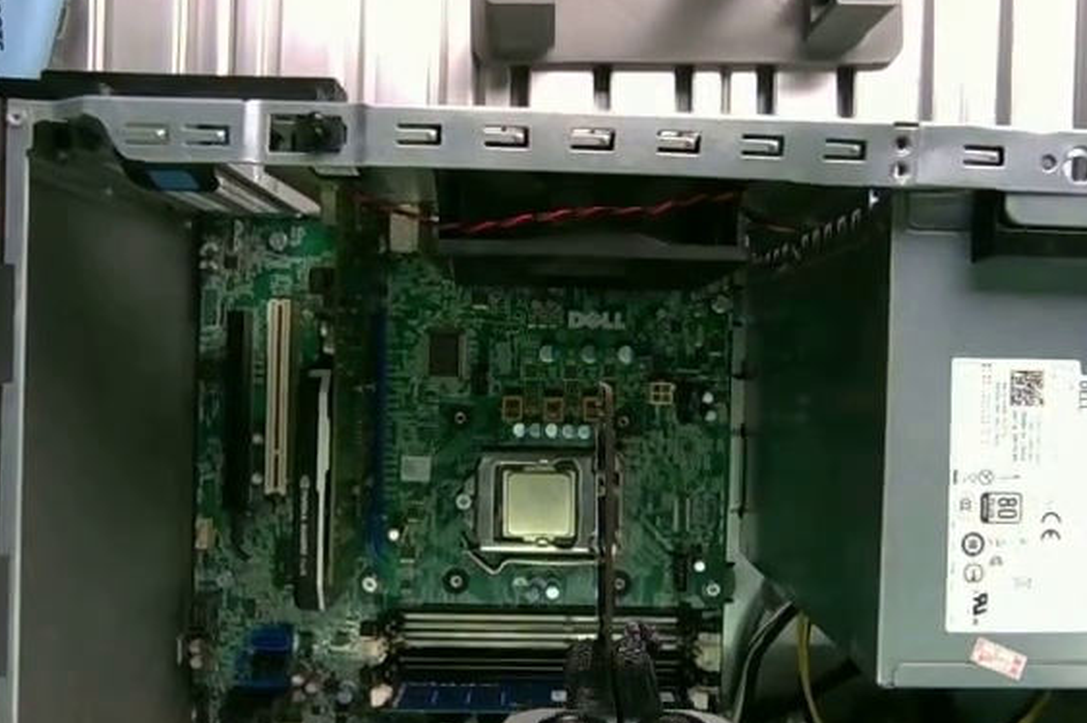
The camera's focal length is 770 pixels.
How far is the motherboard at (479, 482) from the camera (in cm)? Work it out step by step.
Physical span ≈ 24.2 cm
Opposite edges: (198, 478), (726, 486)
Span in the image = √((726 − 198)² + (486 − 478)²) = 528 px
Depth = focal length × physical span ÷ span in the image = 770 × 24.2 ÷ 528 = 35.3 cm
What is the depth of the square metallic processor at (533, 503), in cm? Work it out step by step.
Physical span ≈ 3.3 cm
Opposite edges: (501, 503), (575, 503)
Span in the image = 575 − 501 = 74 px
Depth = focal length × physical span ÷ span in the image = 770 × 3.3 ÷ 74 = 34.3 cm
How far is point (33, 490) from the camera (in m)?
0.220
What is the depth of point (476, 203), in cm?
21.3
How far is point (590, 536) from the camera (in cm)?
35.0
